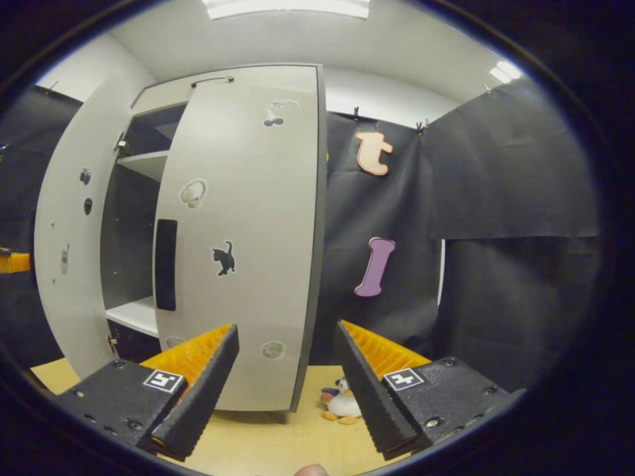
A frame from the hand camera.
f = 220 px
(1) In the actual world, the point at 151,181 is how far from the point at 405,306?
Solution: 1.237 m.
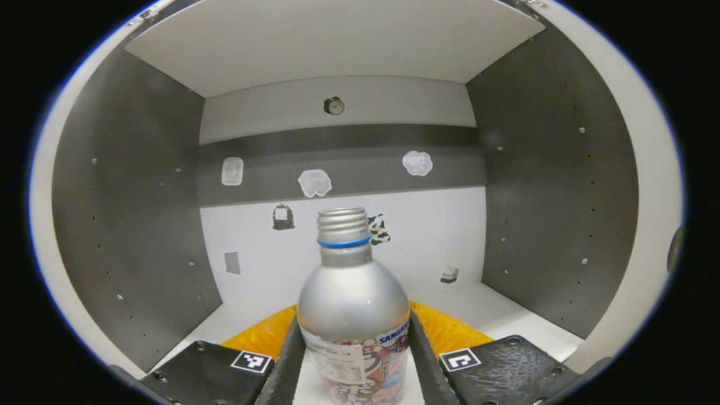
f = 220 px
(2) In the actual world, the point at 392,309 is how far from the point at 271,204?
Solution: 0.255 m.
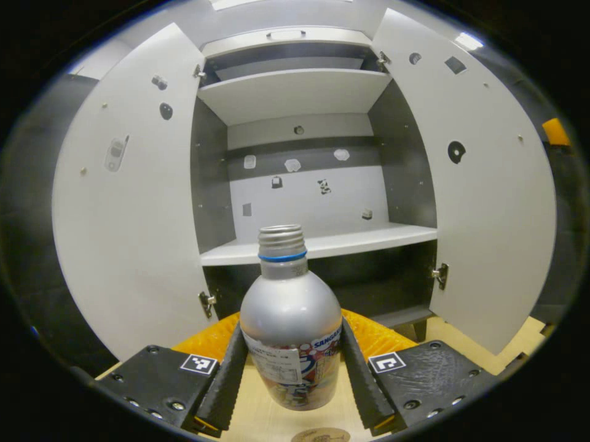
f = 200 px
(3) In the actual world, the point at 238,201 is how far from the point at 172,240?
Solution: 0.351 m.
